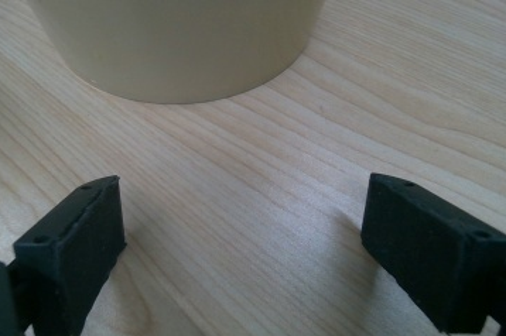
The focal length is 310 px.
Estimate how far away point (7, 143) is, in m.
0.121
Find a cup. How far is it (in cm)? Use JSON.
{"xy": [159, 51], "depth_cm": 10.7}
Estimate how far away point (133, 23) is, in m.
0.098
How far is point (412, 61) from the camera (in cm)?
14.4
